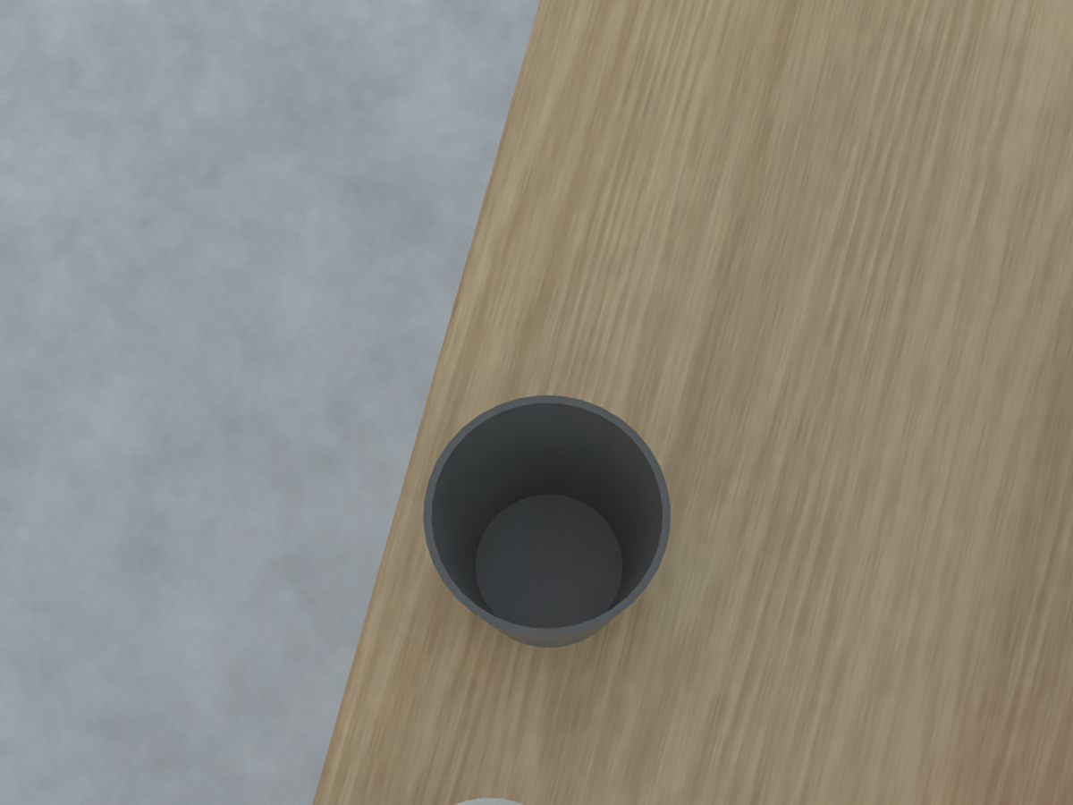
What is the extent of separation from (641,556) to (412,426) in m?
0.856

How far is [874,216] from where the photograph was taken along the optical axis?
1.393 meters

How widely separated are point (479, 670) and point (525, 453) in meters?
0.092

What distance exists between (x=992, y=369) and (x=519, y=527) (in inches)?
7.90

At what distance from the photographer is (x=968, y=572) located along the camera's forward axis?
1355mm

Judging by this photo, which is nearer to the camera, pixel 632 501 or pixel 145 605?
pixel 632 501

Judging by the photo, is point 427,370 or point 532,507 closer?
point 532,507

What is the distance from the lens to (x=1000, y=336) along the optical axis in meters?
1.380

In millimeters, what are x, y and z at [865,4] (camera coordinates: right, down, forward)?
(136, -164, 1417)

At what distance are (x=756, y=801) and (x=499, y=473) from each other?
0.162 metres

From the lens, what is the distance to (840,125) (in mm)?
1404

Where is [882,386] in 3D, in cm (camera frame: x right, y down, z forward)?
(13.9, -0.6, 137.5)

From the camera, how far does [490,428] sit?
1.285 meters

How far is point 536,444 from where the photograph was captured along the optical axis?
1.313m

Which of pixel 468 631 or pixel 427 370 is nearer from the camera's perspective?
pixel 468 631

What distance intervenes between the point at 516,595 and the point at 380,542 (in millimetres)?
787

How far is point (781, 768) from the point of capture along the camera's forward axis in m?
1.336

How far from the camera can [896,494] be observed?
1364 mm

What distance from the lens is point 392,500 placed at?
214.0 cm

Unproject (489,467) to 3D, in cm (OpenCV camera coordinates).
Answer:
(-1.8, 2.5, 131.5)

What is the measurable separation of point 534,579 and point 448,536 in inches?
2.58
